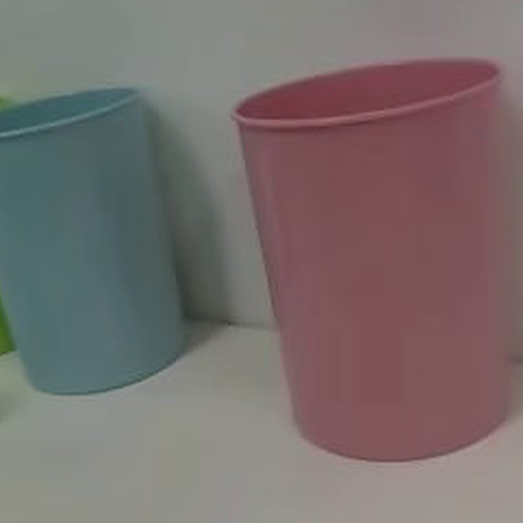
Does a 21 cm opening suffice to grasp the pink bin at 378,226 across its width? Yes
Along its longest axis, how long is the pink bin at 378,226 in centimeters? 25.2 cm
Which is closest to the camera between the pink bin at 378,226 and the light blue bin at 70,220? The pink bin
